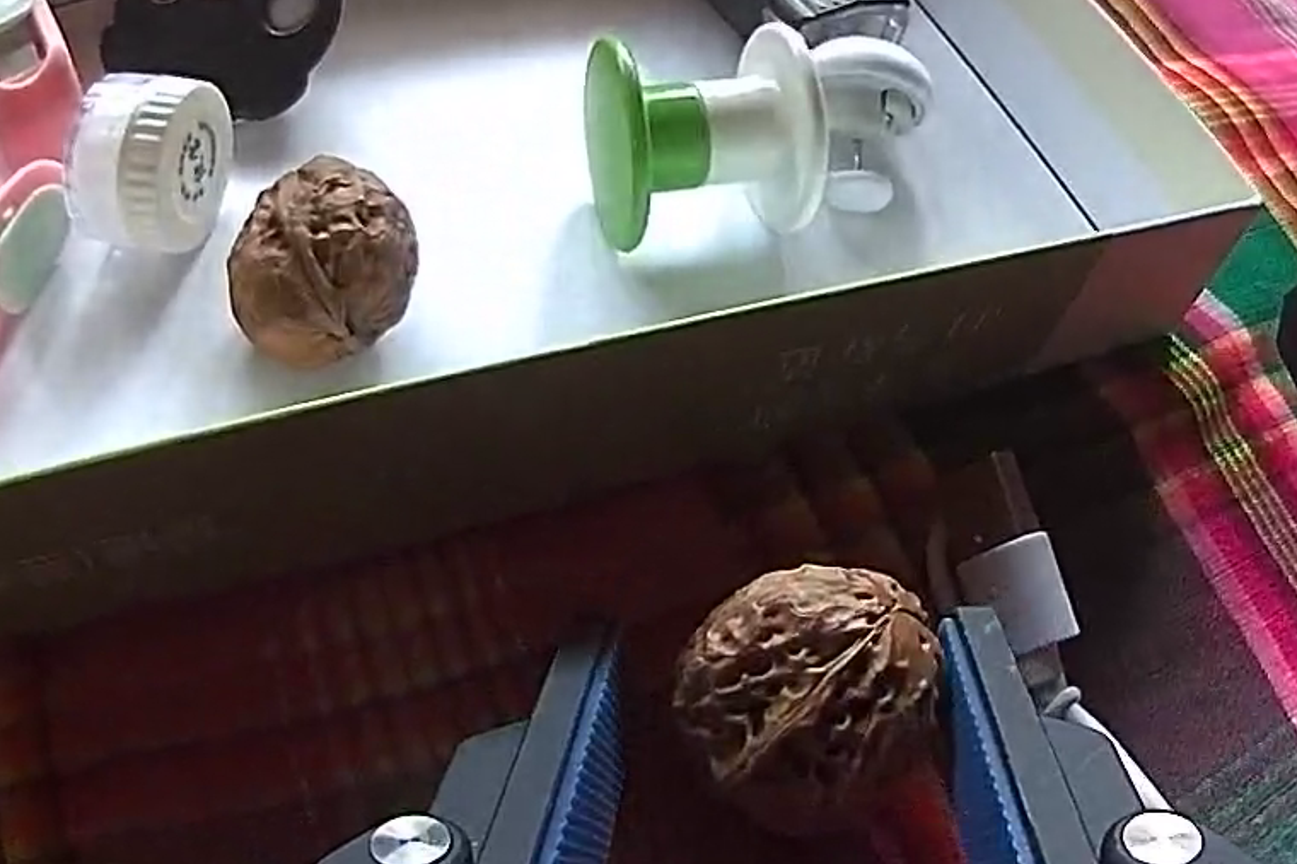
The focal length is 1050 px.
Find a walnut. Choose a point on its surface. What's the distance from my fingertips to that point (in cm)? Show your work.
Where the fingertips would meet: at (776, 646), depth ≈ 13.1 cm
Walnut: at (811, 678), depth ≈ 10.8 cm
Forward = object depth - fingertip depth = 10.8 - 13.1 = -2.3 cm
Right of the fingertips ≈ 0.4 cm
Down from the fingertips ≈ -0.3 cm
Total distance = √(forward² + right² + down²) = √((-2.3)² + 0.4² + (-0.3)²) = 2.4 cm
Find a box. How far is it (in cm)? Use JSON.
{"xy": [128, 455], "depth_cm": 9.2}
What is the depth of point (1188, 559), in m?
0.157
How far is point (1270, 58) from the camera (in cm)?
26.3
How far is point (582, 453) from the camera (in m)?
0.130
